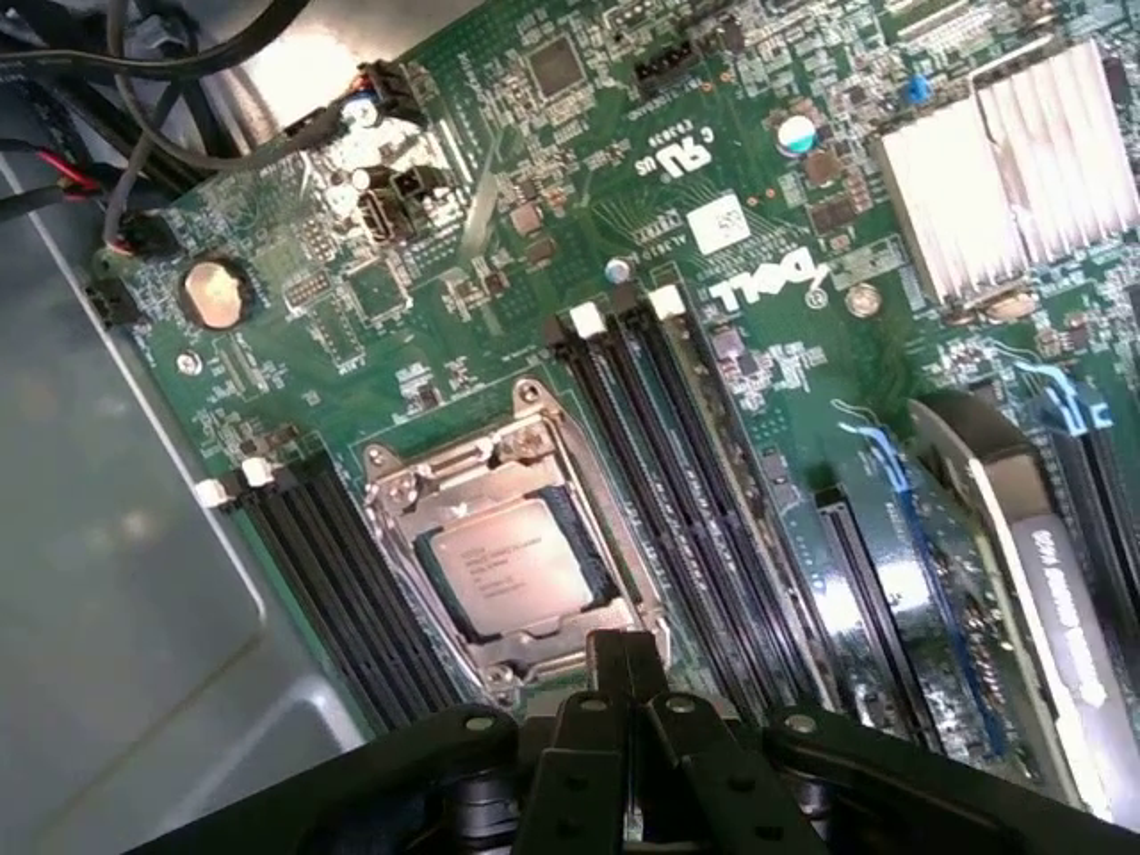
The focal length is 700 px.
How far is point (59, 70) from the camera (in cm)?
15.8
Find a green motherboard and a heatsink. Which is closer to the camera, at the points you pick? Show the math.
Green motherboard: pixel (638, 232), depth: about 18.6 cm
Heatsink: pixel (1010, 179), depth: about 15.6 cm
Comparison: 15.6 < 18.6
Closer: heatsink
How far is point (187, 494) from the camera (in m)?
0.232
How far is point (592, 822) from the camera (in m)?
0.075
